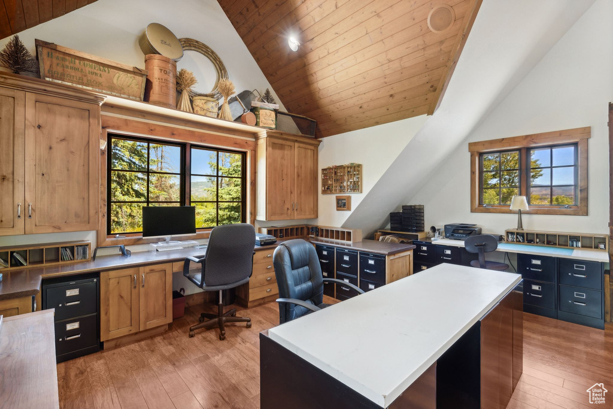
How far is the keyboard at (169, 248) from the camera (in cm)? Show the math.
Endpoints: (156, 249), (183, 248)
Physical size ≈ 32.0 cm
Apparent size = √((183 − 156)² + (249 − 248)²) = 27 px
Focal length ≈ 280 px
Depth = focal length × physical size / apparent size = 280 × 32.0 / 27 = 331.9 cm
